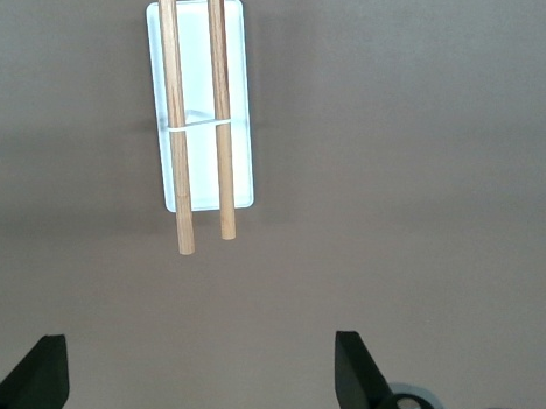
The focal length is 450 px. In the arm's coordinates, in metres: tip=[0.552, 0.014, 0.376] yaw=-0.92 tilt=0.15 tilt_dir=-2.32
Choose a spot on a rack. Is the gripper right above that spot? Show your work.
Rack: pixel (201, 62)
Spot straight below the gripper: (214, 149)
Gap right in the picture ≈ -0.012 m
Gap up in the picture ≈ 0.097 m
Picture right, in the arm's axes = (cos(yaw), sin(yaw)) = (cos(-0.92), sin(-0.92)) = (0.606, -0.796)
Picture up, in the arm's axes = (-sin(yaw), cos(yaw)) = (0.796, 0.606)
Move = gap right · picture right + gap up · picture up = -0.012 · (0.606, -0.796) + 0.097 · (0.796, 0.606) = (0.070, 0.068) m
New position = tip + move = (0.552, 0.014) + (0.070, 0.068) = (0.622, 0.082) m
Distance to move = √(0.070² + 0.068²) = 0.098 m
Lined up (within 0.02 m)? 0.098 ≥ 0.02, so no
